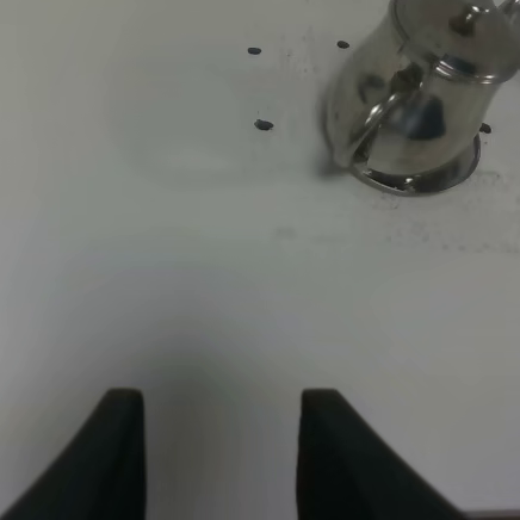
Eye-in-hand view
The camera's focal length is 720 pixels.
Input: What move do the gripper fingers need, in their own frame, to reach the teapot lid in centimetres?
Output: 12.1 cm to the right, 3.0 cm up and 27.1 cm forward
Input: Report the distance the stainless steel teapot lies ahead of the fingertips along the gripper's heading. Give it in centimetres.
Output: about 26.8 cm
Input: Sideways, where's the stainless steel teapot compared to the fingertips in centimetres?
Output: 10.3 cm to the right
